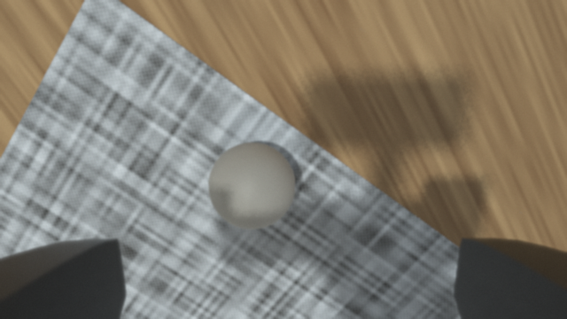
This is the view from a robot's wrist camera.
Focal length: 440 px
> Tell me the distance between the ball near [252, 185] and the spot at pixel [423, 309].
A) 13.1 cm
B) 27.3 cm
A
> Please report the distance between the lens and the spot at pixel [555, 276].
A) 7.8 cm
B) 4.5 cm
A
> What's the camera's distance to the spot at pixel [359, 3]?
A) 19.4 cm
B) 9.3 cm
A
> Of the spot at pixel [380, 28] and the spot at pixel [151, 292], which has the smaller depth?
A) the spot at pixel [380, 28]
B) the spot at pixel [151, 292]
A
